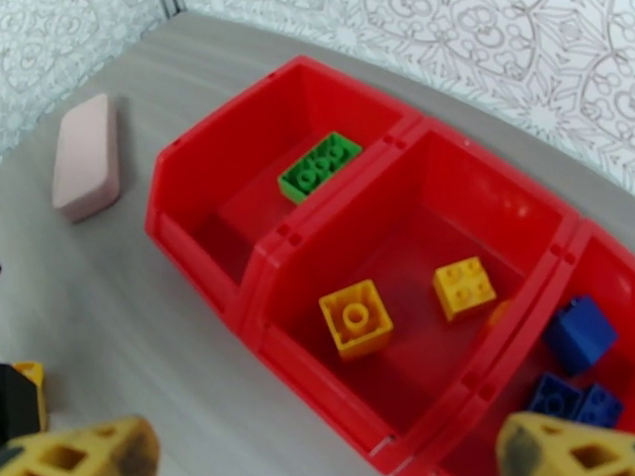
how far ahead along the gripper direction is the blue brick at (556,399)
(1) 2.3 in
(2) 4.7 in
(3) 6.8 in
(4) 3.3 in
(4)
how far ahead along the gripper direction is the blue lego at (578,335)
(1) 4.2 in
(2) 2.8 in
(1)
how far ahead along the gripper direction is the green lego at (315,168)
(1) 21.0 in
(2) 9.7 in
(2)
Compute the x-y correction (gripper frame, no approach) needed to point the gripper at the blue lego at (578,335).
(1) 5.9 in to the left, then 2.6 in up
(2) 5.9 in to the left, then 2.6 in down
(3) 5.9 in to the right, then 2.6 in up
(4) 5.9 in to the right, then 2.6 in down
(4)
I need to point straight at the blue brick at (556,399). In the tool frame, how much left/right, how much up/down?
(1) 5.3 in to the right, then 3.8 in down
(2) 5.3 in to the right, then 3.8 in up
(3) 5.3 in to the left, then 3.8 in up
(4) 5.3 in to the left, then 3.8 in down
(1)
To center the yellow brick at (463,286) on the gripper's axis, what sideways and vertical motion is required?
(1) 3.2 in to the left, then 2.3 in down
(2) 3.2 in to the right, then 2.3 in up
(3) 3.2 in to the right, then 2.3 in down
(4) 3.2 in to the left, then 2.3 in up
(3)
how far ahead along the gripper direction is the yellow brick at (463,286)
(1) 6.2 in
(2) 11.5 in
(1)
